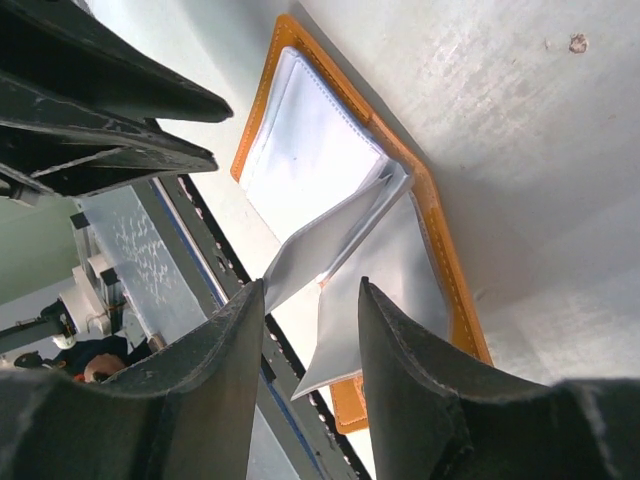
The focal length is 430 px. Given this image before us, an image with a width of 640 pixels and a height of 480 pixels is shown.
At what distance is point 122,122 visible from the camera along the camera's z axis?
16.6 cm

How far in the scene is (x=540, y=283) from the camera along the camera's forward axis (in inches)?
5.27

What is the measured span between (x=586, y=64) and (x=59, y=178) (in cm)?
20.2

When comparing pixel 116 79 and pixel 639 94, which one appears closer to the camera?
pixel 639 94

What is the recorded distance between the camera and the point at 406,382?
0.07 meters

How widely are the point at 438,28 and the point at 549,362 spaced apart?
0.367 feet

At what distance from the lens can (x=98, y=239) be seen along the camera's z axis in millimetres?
774

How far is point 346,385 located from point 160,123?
0.814ft

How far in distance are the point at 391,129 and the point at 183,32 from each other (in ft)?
0.52

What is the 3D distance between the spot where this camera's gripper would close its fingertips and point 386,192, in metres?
0.04

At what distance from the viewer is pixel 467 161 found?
13.7 centimetres

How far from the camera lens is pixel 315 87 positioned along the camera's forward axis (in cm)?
16.3

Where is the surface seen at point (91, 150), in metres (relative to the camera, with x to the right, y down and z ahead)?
(-0.095, -0.037, 0.178)

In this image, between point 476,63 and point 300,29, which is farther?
point 300,29

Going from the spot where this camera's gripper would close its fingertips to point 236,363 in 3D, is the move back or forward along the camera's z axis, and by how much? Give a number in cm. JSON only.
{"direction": "back", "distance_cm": 5.9}

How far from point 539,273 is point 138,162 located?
0.539 feet

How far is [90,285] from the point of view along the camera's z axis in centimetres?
98.9

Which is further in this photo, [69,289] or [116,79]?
[69,289]

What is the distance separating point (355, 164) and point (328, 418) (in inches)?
8.21

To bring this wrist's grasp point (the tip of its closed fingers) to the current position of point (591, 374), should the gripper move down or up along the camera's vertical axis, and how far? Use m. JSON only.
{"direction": "down", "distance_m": 0.025}

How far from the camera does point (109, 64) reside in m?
0.17

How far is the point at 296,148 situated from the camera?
188 mm

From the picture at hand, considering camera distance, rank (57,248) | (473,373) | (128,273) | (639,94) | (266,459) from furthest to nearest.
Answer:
(57,248)
(128,273)
(266,459)
(639,94)
(473,373)

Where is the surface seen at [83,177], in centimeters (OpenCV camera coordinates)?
(-10.9, -2.9, 19.7)

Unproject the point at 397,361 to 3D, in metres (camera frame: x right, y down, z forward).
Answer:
(0.015, 0.023, 0.082)

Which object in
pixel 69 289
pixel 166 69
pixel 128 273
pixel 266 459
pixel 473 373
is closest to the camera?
pixel 473 373

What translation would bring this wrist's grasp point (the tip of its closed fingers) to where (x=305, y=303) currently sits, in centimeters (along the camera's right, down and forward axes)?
(-0.6, 2.1, 11.2)
